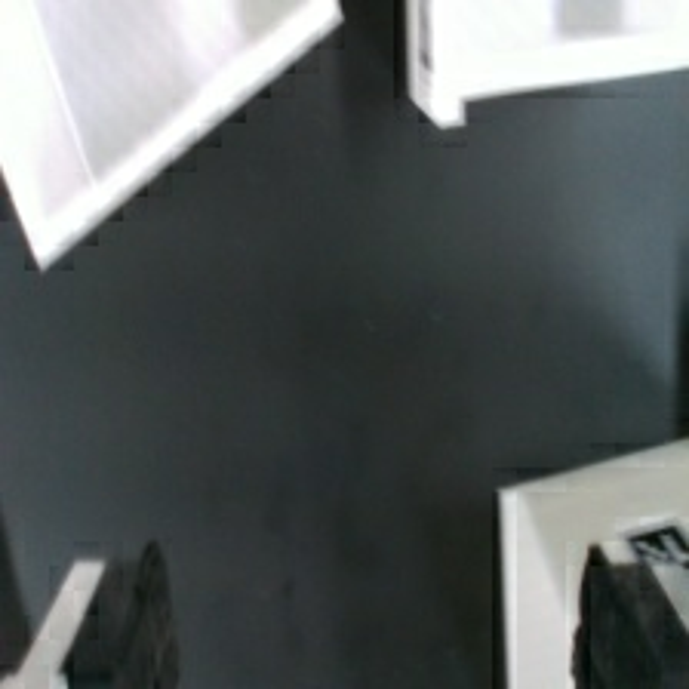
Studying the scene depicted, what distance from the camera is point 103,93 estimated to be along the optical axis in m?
0.182

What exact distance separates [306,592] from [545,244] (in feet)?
0.457

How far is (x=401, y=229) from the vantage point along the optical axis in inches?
7.88

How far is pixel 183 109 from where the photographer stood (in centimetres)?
18.4

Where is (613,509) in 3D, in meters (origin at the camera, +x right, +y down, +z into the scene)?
(0.111, 0.040, 0.205)

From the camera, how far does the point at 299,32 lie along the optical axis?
5.91 inches

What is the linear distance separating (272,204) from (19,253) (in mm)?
101

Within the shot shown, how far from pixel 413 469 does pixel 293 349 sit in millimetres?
63

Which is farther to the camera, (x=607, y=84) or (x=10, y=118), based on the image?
(x=607, y=84)

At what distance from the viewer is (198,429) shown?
0.212 metres

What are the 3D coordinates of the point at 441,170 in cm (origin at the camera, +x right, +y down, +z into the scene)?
(3.7, -3.8, 19.6)

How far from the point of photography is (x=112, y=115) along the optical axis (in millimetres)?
183

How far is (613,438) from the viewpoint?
8.75 inches

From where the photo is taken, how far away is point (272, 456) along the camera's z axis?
21.6 centimetres

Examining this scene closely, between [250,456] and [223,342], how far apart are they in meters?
0.032

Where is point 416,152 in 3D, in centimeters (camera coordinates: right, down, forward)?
(2.7, -4.2, 19.5)

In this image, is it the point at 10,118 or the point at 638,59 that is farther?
the point at 638,59

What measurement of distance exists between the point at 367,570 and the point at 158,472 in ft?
0.323

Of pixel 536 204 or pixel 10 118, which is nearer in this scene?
pixel 10 118

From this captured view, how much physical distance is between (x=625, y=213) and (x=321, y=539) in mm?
154

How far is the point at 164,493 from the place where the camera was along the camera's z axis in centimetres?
21.7
